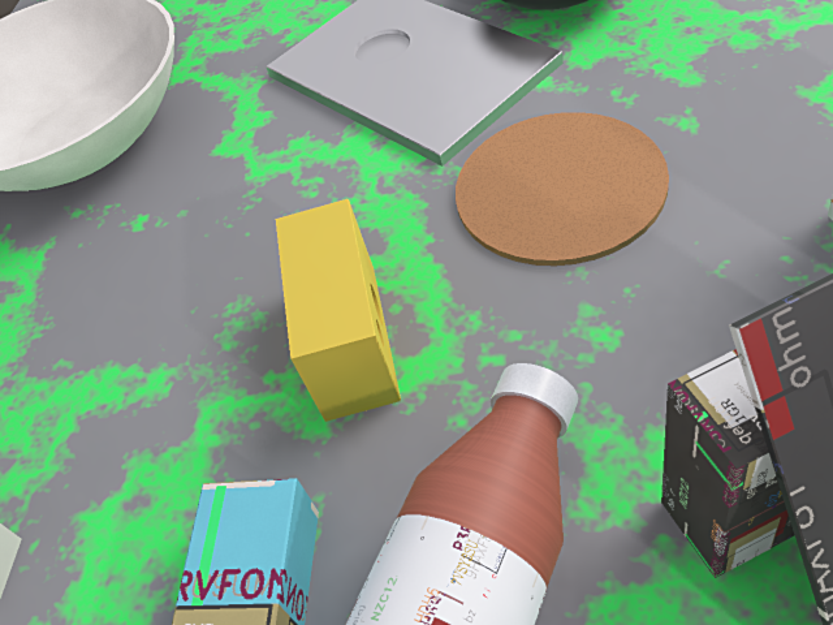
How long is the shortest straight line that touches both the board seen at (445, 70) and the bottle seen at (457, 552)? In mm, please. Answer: 160 mm
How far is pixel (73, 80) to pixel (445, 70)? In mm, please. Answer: 255 mm
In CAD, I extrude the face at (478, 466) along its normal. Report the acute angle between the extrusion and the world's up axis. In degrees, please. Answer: 22 degrees
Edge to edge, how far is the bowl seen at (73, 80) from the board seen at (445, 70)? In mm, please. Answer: 56 mm
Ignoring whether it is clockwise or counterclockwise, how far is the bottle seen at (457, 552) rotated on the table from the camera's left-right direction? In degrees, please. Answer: 65 degrees
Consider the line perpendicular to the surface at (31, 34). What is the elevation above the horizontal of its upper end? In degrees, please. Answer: 31 degrees
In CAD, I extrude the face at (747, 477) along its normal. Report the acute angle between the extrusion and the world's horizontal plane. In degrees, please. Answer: 0 degrees
